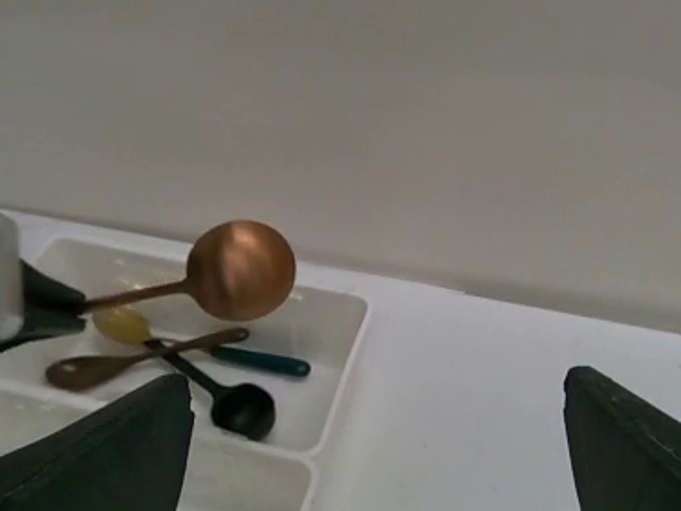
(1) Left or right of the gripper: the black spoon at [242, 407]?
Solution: left
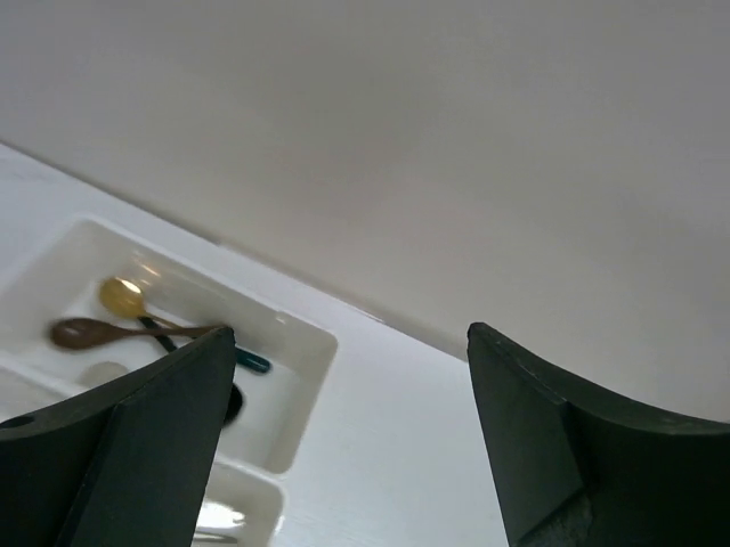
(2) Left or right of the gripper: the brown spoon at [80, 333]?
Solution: left
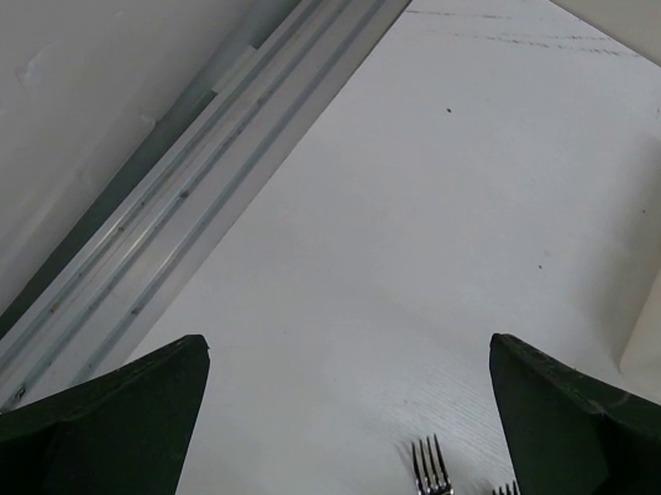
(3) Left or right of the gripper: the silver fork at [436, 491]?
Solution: right
